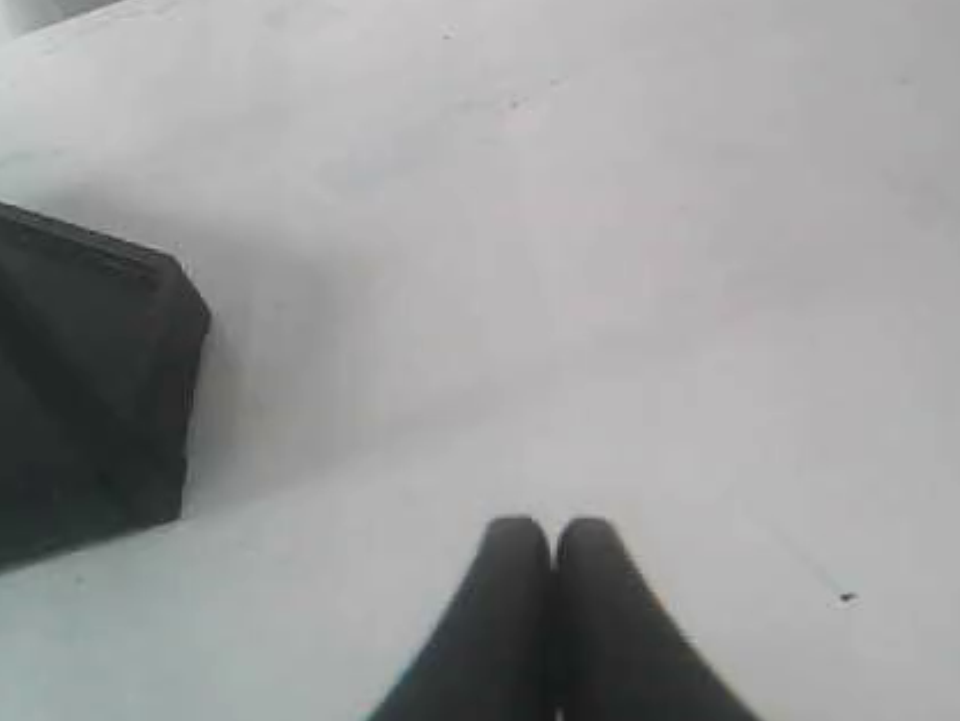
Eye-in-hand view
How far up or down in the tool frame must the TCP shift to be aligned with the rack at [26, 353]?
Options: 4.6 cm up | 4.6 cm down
4.6 cm down
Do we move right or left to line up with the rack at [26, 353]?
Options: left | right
left
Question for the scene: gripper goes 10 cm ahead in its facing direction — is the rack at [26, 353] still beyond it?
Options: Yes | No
Yes
